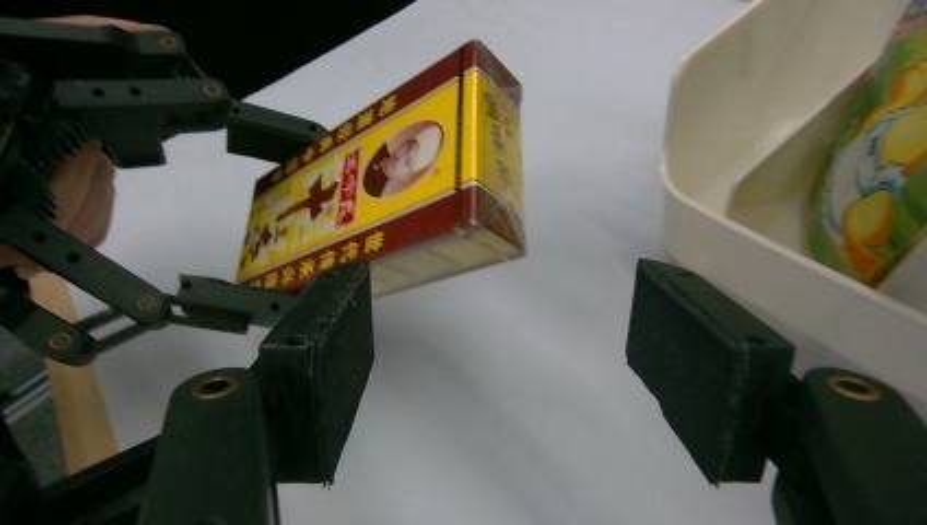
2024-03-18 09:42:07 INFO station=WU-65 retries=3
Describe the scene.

A dark gripper on the left holds a yellow and dark red box above a pale surface, while the jaws of another gripper are open in the foreground. On the right is a cream-coloured container with a green and yellow patterned item inside. Part of a hand is visible at the left edge.

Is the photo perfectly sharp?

No, it looks a little soft and blurry overall.

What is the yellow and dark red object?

A small box with a portrait on it

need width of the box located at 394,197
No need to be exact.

About 93 mm

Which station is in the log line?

The station in the log line is WU-65.

